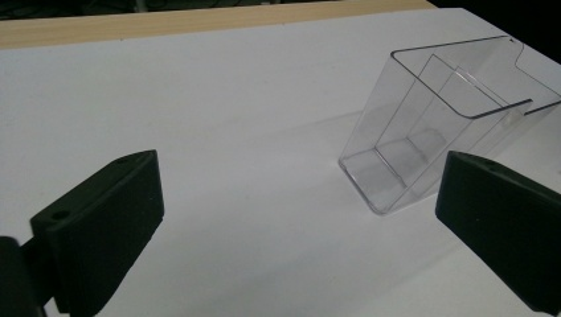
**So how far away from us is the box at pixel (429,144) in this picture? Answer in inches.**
6.5

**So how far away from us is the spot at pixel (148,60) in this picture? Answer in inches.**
11.5

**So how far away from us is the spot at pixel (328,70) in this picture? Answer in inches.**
13.0

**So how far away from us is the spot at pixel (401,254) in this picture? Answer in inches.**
7.9

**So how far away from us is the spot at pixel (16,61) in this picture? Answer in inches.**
10.2

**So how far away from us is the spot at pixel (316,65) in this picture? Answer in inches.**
13.2

